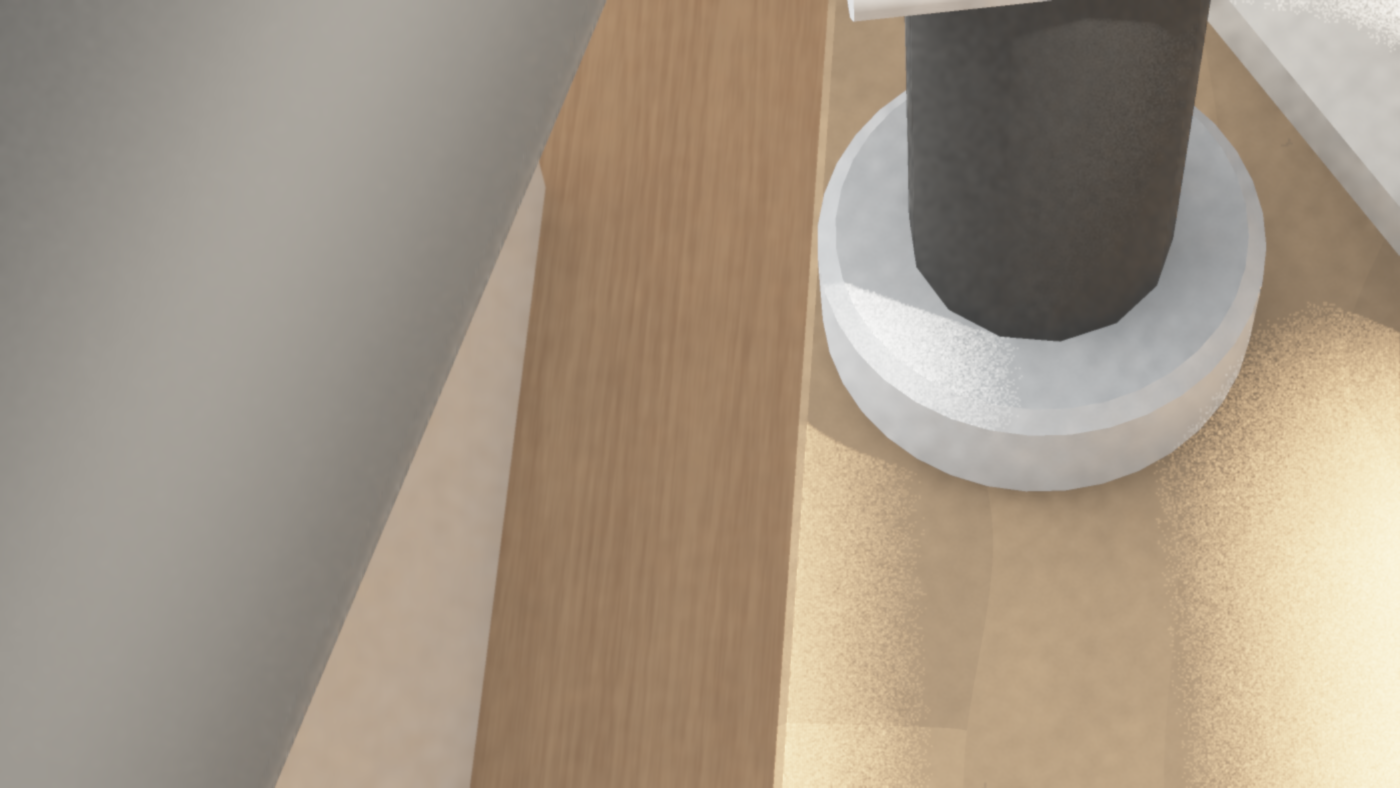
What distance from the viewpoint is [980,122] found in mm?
468

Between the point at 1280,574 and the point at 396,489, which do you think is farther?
the point at 1280,574

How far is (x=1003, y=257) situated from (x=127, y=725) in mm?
324

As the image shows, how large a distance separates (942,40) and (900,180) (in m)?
0.100

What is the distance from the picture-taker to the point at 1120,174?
1.574ft

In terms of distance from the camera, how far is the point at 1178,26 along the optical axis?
1.469 ft

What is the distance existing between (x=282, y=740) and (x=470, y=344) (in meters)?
1.246

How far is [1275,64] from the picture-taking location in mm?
585

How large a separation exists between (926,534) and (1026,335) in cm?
5.1

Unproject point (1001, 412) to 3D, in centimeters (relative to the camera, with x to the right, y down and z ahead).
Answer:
(6.2, 0.4, 52.7)

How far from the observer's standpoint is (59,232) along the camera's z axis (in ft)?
0.659

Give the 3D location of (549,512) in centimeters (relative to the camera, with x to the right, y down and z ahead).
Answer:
(-9.3, 7.3, 158.3)

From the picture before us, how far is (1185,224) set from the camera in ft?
1.780

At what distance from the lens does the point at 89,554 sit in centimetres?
20.0

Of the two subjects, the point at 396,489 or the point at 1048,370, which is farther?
the point at 1048,370

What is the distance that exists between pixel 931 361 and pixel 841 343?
25 millimetres

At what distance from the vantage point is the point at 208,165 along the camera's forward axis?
0.666 ft

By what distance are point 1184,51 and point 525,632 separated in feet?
3.691

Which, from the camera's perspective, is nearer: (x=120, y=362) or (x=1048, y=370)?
(x=120, y=362)

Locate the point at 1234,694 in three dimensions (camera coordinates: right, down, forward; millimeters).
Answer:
(111, 62, 530)

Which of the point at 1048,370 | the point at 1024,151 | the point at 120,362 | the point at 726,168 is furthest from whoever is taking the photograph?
the point at 726,168

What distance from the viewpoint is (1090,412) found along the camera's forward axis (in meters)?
0.525

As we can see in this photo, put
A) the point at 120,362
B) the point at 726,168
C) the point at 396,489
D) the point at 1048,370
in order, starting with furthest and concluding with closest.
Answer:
1. the point at 726,168
2. the point at 1048,370
3. the point at 396,489
4. the point at 120,362
